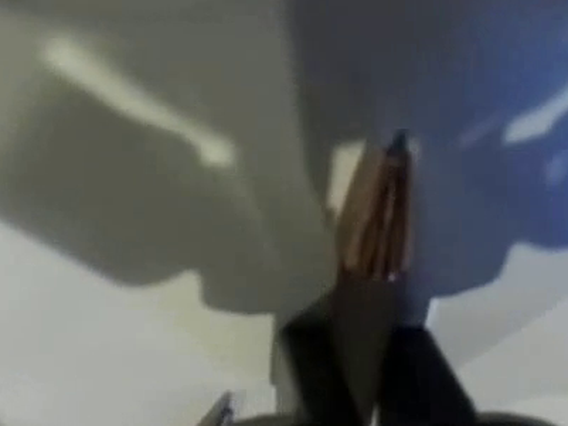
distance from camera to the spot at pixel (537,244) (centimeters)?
It's about 16.4 centimeters away.
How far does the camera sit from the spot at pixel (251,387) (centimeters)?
17.6 centimeters from the camera.
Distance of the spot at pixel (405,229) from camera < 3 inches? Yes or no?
No
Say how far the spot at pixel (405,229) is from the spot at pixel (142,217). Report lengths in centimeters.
Just about 3.8 centimeters.
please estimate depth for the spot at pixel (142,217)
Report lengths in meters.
The spot at pixel (142,217) sits about 0.145 meters away.
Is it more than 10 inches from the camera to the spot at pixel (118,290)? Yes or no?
No
